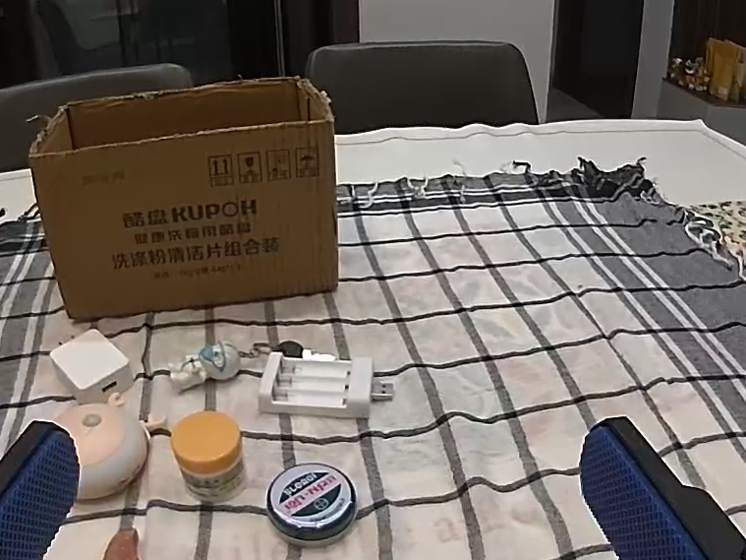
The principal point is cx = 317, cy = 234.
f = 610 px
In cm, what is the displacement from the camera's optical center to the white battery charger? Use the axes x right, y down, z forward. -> -0.6, 9.1, 41.3
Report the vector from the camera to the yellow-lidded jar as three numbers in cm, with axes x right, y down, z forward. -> -6.7, 11.1, 31.9
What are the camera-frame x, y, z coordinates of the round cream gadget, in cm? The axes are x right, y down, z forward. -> -13.0, 11.8, 33.0
